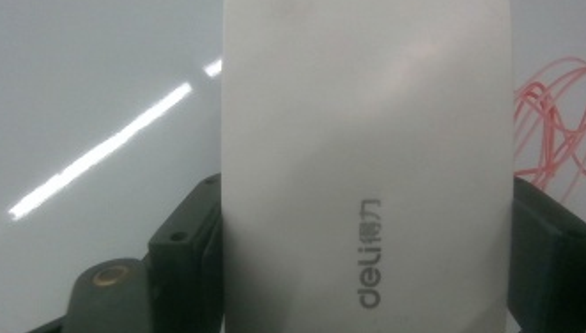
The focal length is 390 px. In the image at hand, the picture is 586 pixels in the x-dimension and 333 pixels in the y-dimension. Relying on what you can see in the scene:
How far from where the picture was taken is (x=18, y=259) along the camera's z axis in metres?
0.122

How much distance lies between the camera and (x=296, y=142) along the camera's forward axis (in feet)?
0.267

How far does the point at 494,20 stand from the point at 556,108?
0.107m

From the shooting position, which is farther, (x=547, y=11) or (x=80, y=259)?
(x=547, y=11)

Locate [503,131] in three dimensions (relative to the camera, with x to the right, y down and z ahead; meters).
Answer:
(0.045, -0.007, 0.079)

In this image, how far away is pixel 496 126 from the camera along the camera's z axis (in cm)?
7.9

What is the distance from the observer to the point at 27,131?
0.126 m

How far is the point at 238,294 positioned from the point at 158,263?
0.021 m

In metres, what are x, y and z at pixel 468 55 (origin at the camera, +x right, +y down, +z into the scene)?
(0.037, -0.023, 0.079)

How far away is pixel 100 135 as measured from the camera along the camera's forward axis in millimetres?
132

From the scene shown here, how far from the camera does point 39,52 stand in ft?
0.431

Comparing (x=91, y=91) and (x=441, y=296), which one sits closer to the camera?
(x=441, y=296)

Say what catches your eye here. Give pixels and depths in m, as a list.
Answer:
- red scribble (572, 123): 0.159 m
- eraser (367, 172): 0.080 m

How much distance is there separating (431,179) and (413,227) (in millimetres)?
11

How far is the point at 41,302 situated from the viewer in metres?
0.122

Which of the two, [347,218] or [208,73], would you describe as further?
[208,73]

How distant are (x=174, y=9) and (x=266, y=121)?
0.085 m

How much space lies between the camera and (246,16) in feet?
0.270
